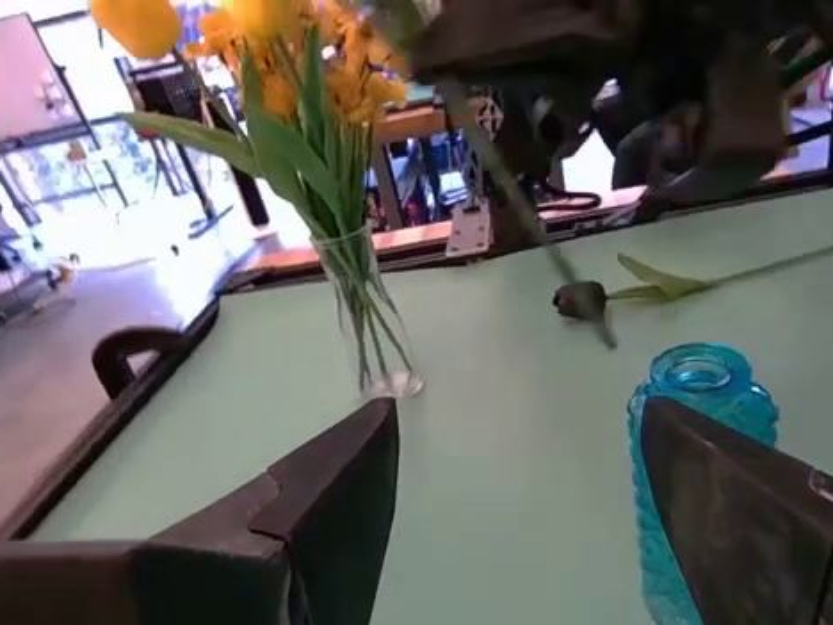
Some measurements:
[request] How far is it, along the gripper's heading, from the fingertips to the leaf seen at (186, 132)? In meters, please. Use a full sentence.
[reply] The forward offset of the leaf seen at (186, 132) from the gripper's fingertips along the gripper's pointing direction is 0.249 m.
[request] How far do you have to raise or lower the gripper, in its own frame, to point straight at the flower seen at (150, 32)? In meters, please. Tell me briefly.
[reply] You'd move 0.096 m up.
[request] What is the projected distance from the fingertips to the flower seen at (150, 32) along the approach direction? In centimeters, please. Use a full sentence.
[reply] The fingertips would draw level with the flower seen at (150, 32) after a forward move of 22.2 cm.
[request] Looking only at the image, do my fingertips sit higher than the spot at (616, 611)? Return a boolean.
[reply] True.
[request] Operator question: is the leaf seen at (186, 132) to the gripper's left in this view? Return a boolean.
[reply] true
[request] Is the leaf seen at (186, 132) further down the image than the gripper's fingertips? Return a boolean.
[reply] False.
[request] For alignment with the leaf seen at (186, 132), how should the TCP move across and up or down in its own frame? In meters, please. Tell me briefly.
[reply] Move the gripper 0.172 m left and 0.048 m up.
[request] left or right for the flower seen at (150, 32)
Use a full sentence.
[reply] From the hand's current position, the flower seen at (150, 32) is to the left.
